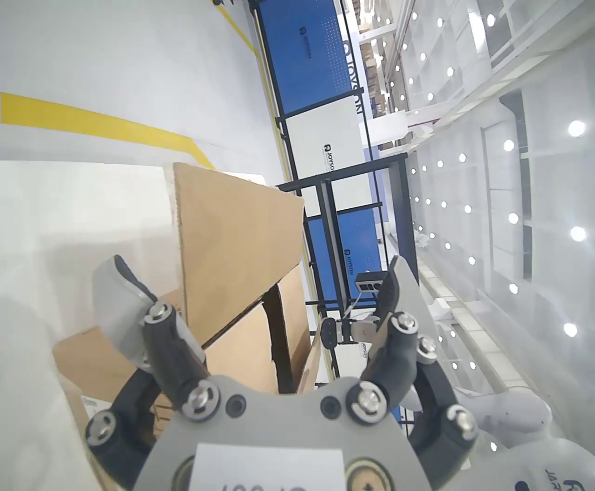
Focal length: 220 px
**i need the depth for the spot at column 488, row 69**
About 3.010 m.

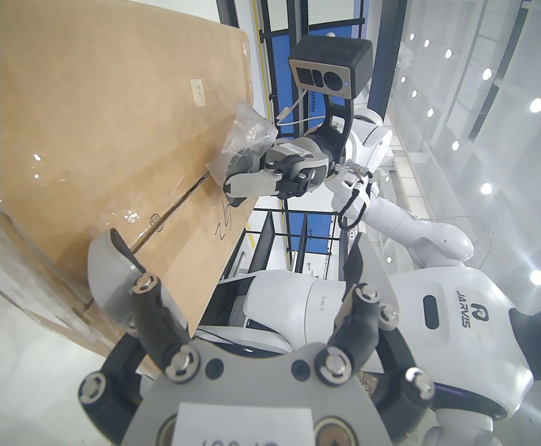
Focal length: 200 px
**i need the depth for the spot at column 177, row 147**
About 0.147 m.

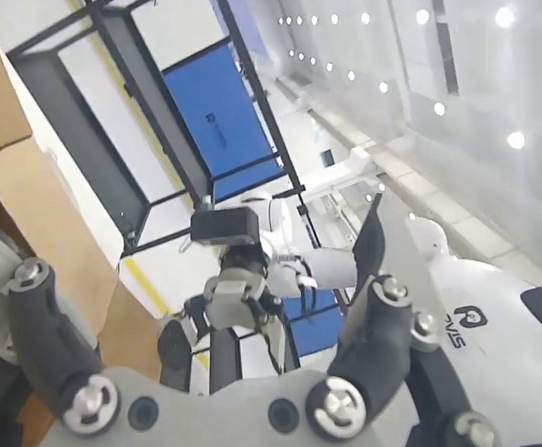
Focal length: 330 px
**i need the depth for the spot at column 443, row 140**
About 5.415 m.

